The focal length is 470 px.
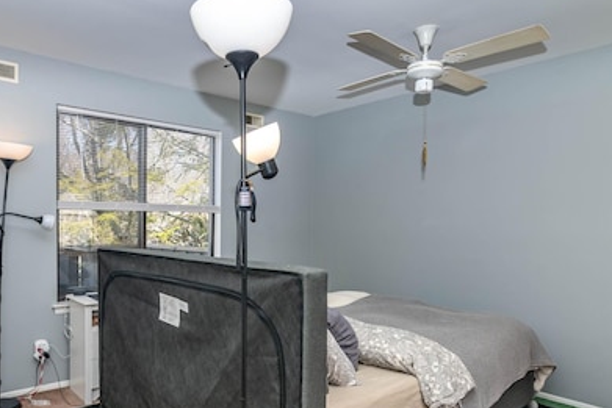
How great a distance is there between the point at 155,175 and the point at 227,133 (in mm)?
853

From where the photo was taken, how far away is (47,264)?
316 centimetres

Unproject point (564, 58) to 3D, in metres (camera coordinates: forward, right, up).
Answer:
(3.70, 1.79, 1.01)

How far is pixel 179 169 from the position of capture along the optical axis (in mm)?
4181

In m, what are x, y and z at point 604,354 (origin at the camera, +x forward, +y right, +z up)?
(3.43, 2.00, -1.04)

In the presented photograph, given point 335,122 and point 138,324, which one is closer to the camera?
point 138,324

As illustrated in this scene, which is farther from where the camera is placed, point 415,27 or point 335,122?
point 335,122

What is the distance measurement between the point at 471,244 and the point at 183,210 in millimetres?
2481

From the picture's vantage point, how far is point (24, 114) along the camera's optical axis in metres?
3.09

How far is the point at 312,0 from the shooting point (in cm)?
264

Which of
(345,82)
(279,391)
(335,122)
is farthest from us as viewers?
(335,122)

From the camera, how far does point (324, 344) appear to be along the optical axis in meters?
1.44

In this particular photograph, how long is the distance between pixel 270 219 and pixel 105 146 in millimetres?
1844

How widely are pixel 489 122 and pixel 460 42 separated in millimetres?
934

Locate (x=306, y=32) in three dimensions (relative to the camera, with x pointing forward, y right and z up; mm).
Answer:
(3041, -24, 1071)

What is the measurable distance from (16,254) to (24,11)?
5.18ft

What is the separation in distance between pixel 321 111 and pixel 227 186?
1.40 m

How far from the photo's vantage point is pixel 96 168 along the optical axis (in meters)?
3.58

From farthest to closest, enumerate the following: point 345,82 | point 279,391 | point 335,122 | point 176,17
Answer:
point 335,122
point 345,82
point 176,17
point 279,391

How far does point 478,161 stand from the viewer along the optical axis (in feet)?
13.4

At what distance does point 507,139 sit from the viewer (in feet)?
12.9

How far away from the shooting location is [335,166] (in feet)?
16.6
